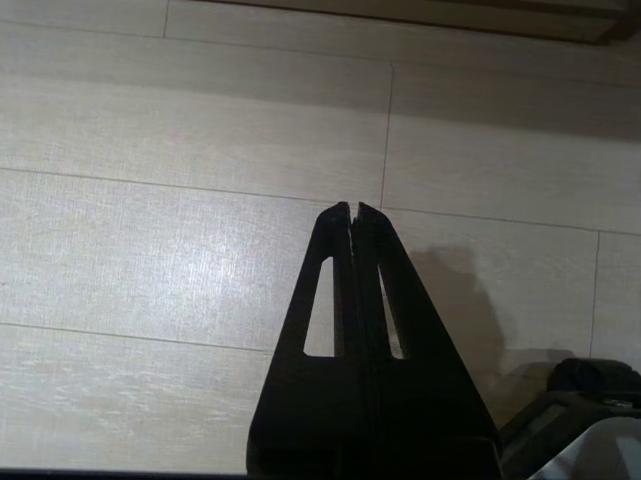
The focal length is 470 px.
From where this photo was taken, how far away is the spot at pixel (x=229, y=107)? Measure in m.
0.603 metres
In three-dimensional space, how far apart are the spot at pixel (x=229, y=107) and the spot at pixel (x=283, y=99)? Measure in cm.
7.1 centimetres
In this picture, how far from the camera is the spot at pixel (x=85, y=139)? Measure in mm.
594 millimetres
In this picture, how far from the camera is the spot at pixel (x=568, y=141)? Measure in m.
0.615 metres
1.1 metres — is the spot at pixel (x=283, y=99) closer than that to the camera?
yes
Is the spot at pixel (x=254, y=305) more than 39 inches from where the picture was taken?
no
